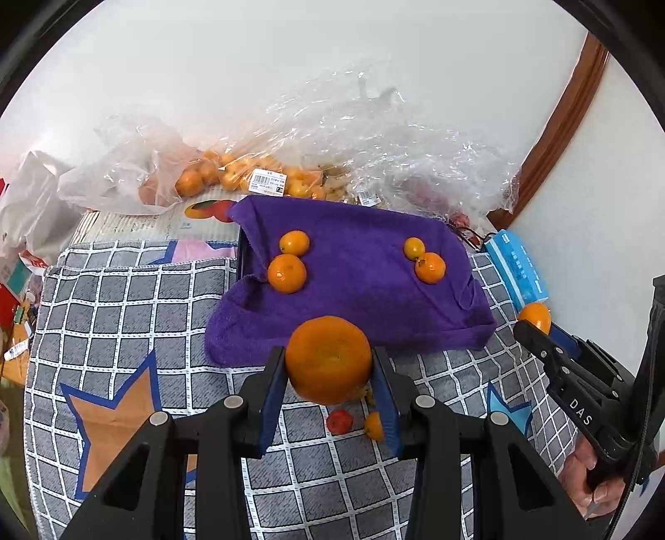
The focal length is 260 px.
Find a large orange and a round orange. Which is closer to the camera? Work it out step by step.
Large orange: at (328, 353), depth ~ 10.4 cm
Round orange: at (287, 272), depth ~ 25.8 cm
Compare the depths: 10.4 < 25.8
Closer: large orange
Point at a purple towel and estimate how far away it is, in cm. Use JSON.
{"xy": [361, 278], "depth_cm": 31.9}
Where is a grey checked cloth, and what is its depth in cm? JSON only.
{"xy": [317, 484], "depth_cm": 17.3}
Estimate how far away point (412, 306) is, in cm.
31.7
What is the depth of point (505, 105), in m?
0.34
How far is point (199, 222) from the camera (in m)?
0.30
